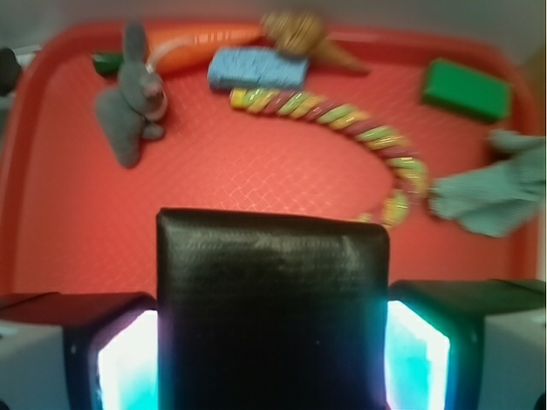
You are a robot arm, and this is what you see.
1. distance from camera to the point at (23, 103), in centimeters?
~21.4 centimeters
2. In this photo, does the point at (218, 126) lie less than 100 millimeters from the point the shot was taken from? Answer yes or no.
No
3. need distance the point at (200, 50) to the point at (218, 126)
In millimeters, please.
~57 millimeters
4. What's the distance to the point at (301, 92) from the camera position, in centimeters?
~20.8 centimeters
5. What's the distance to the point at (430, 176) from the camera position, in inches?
~7.9 inches
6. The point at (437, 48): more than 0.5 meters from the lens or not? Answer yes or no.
No
